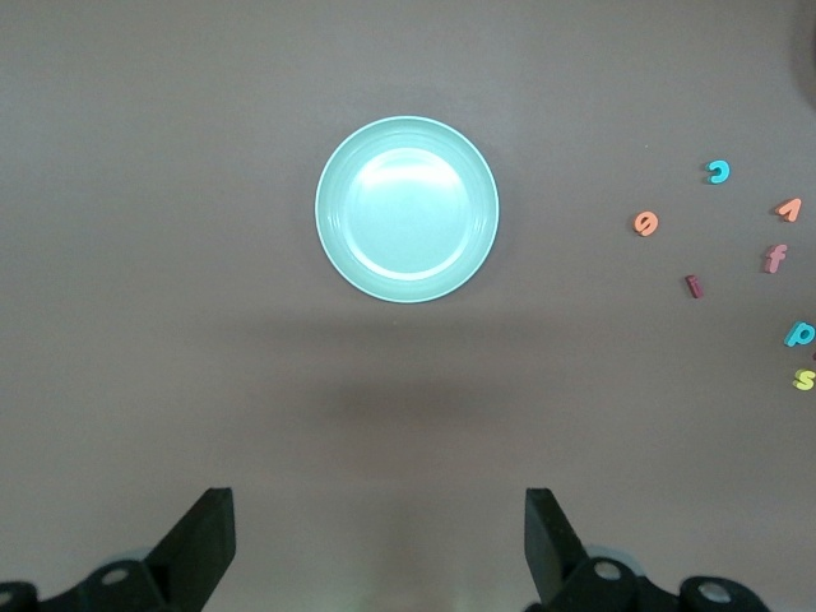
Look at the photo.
The green plate seen at (x=406, y=207), left or right of the fingertips, and how much?
Answer: right: 0.003 m
I'm the arm. In my wrist camera, how far is the green plate seen at (x=406, y=207) above or below where I'm pointing?
Options: up: 0.143 m | down: 0.143 m
Answer: up: 0.143 m
Camera distance of the green plate seen at (x=406, y=207)?
Options: 0.898 m | 0.332 m | 1.476 m | 0.546 m
Answer: 0.546 m
